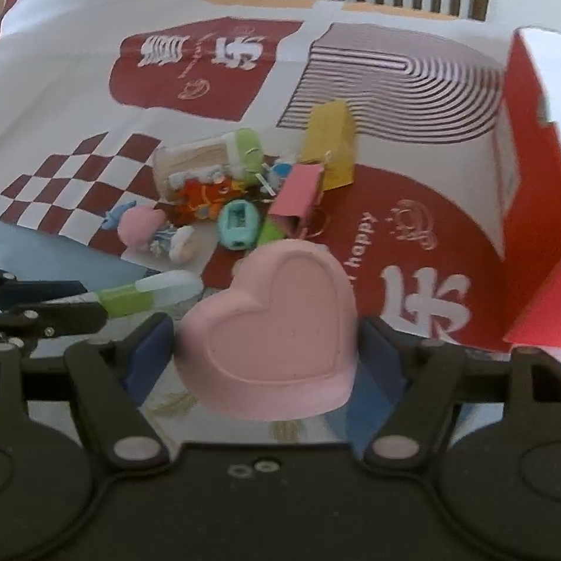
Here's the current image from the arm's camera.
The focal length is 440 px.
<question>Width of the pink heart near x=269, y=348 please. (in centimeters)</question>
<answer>5.5 centimeters.</answer>
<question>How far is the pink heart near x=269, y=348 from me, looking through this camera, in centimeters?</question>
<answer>12.8 centimeters.</answer>
